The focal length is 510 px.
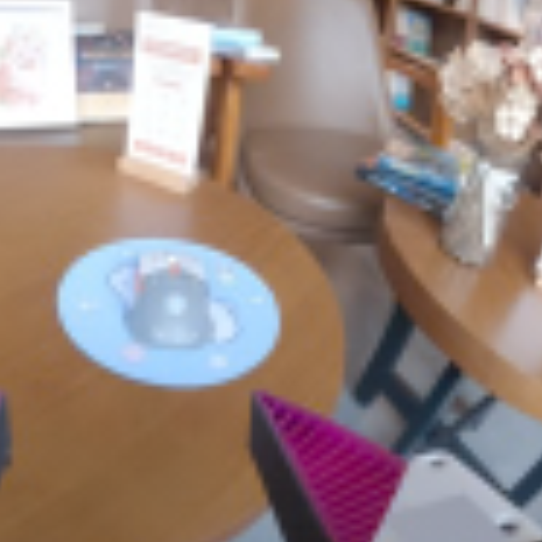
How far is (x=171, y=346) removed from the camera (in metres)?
0.404

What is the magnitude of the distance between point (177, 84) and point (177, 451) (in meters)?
0.428

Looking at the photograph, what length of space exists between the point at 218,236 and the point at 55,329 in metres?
0.231

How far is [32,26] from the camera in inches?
34.69

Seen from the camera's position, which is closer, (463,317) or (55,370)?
(55,370)

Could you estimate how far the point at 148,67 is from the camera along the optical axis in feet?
1.897

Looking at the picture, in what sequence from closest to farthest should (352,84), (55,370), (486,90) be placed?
(55,370)
(486,90)
(352,84)

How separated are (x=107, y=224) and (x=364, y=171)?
425 millimetres

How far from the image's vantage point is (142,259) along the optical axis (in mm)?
498

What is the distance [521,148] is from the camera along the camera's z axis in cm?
53.7

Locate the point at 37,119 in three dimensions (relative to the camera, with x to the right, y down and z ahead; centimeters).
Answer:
(-46.4, -30.6, 92.2)

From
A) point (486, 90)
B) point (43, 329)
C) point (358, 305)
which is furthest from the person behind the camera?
point (358, 305)

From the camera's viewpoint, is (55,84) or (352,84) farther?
(352,84)

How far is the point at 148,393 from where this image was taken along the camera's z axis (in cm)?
36.9

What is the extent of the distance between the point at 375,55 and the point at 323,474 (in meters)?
1.390

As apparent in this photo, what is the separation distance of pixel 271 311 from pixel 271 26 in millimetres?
958

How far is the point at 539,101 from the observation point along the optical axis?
471mm

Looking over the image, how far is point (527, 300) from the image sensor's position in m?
0.611

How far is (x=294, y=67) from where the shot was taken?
1236 mm

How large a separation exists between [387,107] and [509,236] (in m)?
0.725

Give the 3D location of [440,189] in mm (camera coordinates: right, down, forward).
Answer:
(271, -117, 765)

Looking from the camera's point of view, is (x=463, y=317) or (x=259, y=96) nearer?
(x=463, y=317)

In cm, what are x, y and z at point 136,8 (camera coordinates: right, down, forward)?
(-29.1, -61.6, 105.7)
